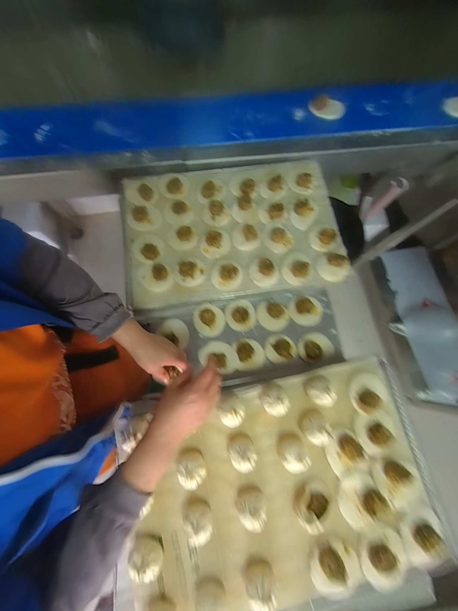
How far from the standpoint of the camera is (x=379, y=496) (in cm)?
45.1

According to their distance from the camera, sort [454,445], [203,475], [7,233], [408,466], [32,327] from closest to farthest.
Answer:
[32,327] < [7,233] < [203,475] < [408,466] < [454,445]

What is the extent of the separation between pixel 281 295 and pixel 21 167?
2.759 ft

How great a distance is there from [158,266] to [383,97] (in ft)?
2.88

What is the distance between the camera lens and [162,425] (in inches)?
12.73

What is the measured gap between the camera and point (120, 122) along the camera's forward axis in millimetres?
709

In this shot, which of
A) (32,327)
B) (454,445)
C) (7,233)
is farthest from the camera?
(454,445)

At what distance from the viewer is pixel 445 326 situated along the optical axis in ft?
4.46

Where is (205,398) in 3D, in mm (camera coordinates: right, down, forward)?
(-39, 147, 358)

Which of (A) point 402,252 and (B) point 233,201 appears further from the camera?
(A) point 402,252

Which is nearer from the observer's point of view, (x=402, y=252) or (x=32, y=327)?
(x=32, y=327)

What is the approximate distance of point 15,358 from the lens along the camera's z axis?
0.23 metres

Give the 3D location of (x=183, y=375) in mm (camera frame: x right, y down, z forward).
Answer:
(-80, 119, 384)

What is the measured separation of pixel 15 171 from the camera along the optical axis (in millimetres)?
641

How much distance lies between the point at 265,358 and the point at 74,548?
0.46 m

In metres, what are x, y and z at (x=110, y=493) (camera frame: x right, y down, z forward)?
(-0.154, 0.242, 0.284)

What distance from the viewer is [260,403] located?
19.48 inches

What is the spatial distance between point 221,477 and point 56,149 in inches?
38.58

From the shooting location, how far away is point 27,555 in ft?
0.87

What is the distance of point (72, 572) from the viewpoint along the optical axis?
23.5cm

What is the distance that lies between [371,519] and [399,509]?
0.194ft

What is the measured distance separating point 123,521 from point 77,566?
0.05 metres

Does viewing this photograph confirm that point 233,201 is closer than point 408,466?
No
